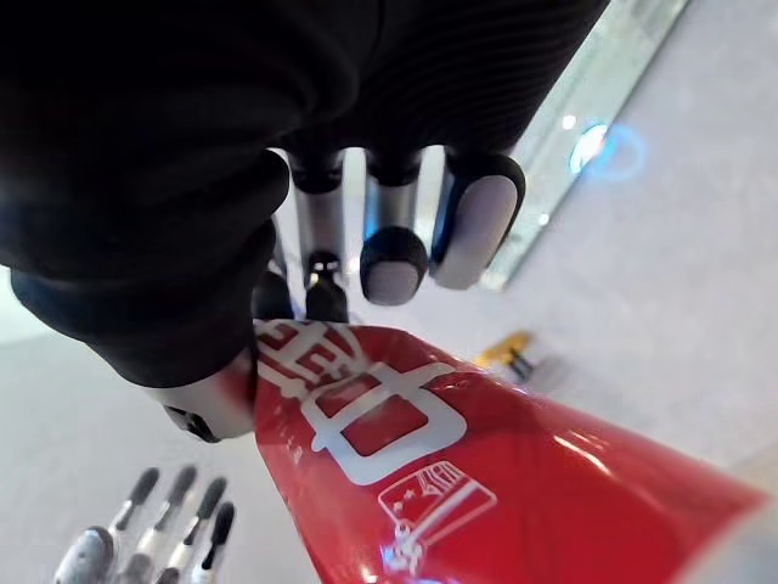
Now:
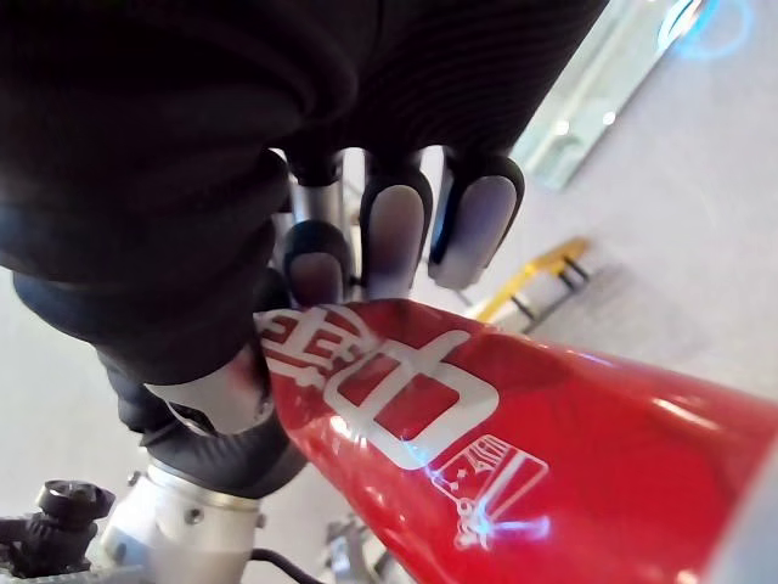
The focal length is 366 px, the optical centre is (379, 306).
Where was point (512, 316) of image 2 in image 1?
hidden
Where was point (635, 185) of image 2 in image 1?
[562, 277]
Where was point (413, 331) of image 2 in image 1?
on the gripper
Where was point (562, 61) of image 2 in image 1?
on the gripper
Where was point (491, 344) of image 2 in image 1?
on the gripper
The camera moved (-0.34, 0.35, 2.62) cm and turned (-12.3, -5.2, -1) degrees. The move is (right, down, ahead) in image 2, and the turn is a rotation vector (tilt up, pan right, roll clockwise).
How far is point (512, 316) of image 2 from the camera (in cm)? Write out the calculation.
Same point in image 1: hidden, so can't triangulate
Estimated depth ~ 48.0 cm
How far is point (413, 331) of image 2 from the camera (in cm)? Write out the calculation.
Same point in image 1: it moves with the camera, so can't triangulate
Estimated depth ~ 9.8 cm
